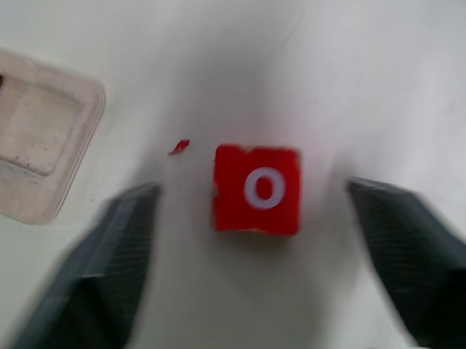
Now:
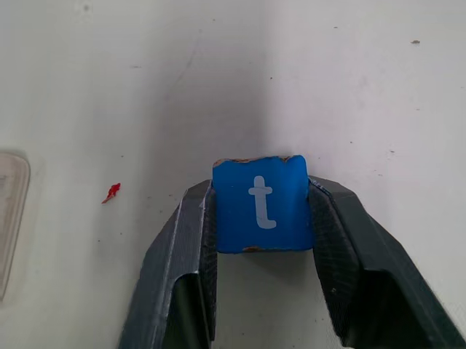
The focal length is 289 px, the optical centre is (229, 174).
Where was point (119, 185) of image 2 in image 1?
[188, 141]
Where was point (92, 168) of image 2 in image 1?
[166, 118]
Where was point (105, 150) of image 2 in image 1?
[182, 105]
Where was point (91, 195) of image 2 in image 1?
[159, 144]
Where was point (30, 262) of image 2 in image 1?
[89, 190]
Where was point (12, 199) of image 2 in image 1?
[84, 126]
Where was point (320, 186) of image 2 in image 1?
on the gripper
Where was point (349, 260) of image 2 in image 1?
on the gripper
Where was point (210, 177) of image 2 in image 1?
hidden
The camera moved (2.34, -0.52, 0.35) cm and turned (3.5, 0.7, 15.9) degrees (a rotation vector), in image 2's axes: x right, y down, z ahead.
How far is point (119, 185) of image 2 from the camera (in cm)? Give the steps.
In image 1: (188, 141)
Lens distortion: small
With the camera's turn undone = (188, 141) rotated by (-3.5, -0.7, -15.9) degrees = (180, 171)
Shift in x = 180 − 119 = 61 px
Pixels from centre = 180 − 229 = -49 px
Depth = (focal length × move right − pixels from centre × move ahead) / shift = (289 × 2.34 − (-49) × 0.35) / 61 = (676.26 − (-17.15)) / 61 = 693.41 / 61 = 11.4 cm
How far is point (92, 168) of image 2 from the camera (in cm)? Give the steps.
In image 1: (166, 118)
Lens distortion: small
With the camera's turn undone = (166, 118) rotated by (-3.5, -0.7, -15.9) degrees = (152, 155)
Shift in x = 152 − 92 = 60 px
Pixels from centre = 152 − 229 = -77 px
Depth = (focal length × move right − pixels from centre × move ahead) / shift = (289 × 2.34 − (-77) × 0.35) / 60 = (676.26 − (-26.95)) / 60 = 703.21 / 60 = 11.7 cm
